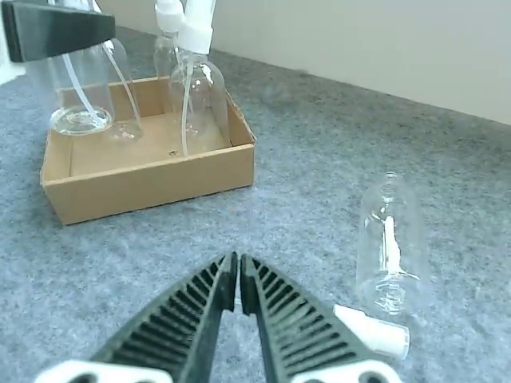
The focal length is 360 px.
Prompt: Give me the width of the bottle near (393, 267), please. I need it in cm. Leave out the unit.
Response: 4.6

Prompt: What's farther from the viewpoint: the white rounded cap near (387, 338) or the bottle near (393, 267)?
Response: bottle

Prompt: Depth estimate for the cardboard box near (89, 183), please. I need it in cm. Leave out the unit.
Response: 24.8

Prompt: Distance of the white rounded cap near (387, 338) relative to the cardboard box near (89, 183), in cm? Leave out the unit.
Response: 21.1

